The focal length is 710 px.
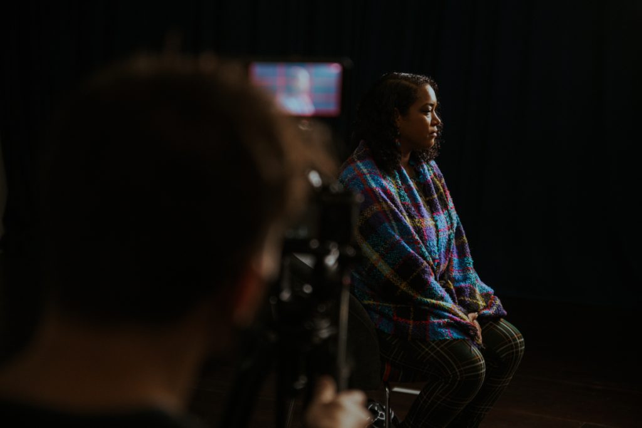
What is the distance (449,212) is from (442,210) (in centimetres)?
3

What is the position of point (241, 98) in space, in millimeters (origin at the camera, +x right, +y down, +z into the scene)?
(-58, -84, 519)

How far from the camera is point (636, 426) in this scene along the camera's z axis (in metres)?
2.58

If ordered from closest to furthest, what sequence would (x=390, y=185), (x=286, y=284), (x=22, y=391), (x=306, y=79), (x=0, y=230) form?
(x=22, y=391), (x=286, y=284), (x=306, y=79), (x=390, y=185), (x=0, y=230)

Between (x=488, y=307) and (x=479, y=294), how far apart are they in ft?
0.17

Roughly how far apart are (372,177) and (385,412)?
68cm

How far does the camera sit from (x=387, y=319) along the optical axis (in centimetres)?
199

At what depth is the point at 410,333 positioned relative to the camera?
6.46 ft

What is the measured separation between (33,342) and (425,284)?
1.57 m

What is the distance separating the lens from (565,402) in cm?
278

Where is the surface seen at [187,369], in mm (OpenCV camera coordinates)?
(-102, 118, 543)

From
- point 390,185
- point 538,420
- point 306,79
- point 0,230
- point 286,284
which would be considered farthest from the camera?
point 0,230

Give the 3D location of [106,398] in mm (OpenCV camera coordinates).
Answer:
(-152, 131, 504)

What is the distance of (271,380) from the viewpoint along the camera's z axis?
9.75 ft

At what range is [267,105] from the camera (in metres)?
0.53

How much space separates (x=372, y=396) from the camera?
2.74 meters

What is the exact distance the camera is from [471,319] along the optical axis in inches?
81.4

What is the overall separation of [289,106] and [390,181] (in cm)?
105

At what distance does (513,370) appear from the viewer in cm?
208

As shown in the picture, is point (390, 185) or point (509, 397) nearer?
point (390, 185)

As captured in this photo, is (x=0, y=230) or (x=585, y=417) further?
(x=0, y=230)

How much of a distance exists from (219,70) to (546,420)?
2422mm

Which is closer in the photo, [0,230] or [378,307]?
[378,307]
